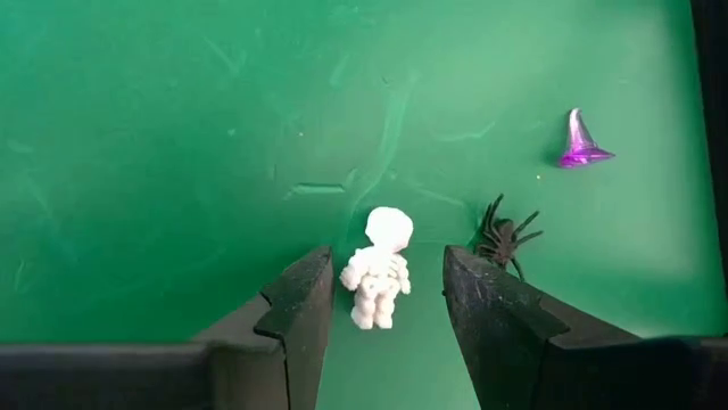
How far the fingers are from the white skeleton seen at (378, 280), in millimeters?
About 8 millimeters.
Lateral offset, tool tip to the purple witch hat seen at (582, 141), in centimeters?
7.5 centimeters to the right, roughly.
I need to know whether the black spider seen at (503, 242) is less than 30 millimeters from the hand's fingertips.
No
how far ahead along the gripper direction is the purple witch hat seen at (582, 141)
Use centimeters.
Looks like 4.7 centimeters.
